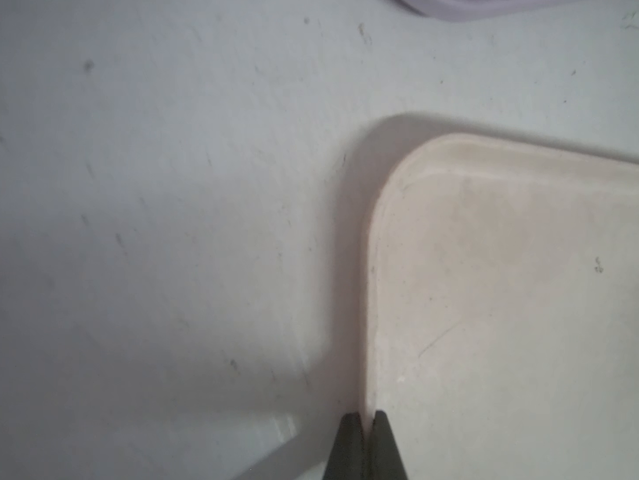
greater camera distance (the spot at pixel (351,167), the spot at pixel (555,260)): the spot at pixel (555,260)
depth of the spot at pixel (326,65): 0.087 metres
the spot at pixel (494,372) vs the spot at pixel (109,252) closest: the spot at pixel (109,252)
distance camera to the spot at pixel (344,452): 0.072 metres
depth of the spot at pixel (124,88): 0.074 metres
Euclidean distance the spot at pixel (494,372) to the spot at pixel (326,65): 0.120 metres
